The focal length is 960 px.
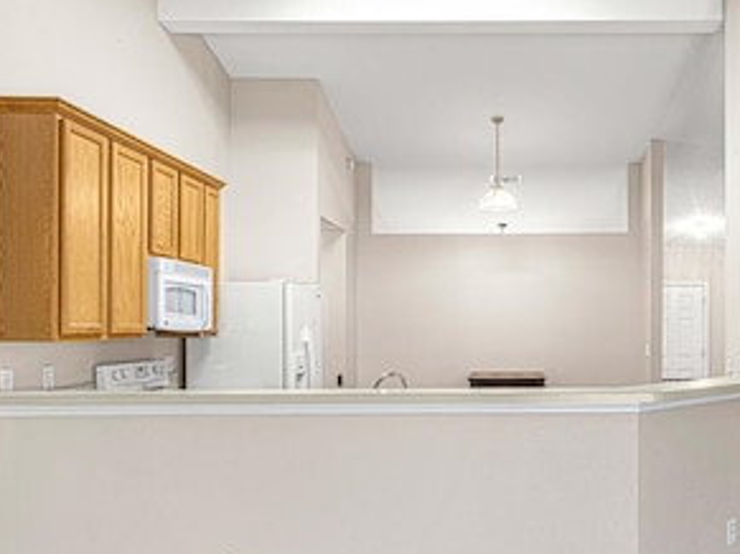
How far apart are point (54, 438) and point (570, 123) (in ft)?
18.0

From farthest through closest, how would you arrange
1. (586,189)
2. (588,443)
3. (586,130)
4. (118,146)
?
(586,189) → (586,130) → (118,146) → (588,443)

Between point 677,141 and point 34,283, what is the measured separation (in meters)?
6.39

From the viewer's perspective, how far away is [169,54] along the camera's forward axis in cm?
599

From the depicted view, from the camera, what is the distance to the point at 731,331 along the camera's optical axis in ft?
16.9

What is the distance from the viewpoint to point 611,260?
33.0ft

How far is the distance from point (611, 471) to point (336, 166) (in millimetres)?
5143

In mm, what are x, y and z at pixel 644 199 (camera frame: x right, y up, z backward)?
(2773, 785, -9392)

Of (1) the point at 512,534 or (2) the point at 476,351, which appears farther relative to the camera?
(2) the point at 476,351

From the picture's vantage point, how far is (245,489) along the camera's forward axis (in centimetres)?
395

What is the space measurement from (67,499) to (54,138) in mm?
1508

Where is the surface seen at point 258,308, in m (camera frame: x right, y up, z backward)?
(-0.70, -0.21, -6.30)

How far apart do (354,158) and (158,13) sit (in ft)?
13.2

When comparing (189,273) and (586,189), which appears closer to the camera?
(189,273)

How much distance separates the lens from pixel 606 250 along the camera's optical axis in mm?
10077

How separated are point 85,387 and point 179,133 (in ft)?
6.19

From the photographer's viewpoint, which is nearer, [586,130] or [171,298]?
[171,298]

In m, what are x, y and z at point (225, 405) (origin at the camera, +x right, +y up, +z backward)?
(-0.57, -0.52, -3.97)

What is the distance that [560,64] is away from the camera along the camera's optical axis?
681cm

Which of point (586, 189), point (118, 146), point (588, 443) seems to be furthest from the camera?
point (586, 189)

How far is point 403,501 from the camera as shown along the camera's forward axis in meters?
3.87

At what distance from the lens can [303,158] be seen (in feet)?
23.4

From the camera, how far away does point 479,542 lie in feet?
12.5
